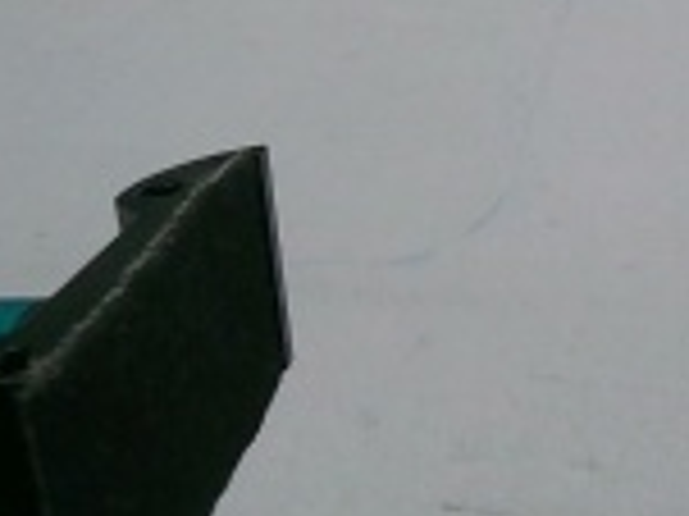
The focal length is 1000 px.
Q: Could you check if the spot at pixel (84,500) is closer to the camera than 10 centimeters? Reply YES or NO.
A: YES
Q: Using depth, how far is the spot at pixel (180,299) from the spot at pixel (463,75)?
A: About 229 millimeters
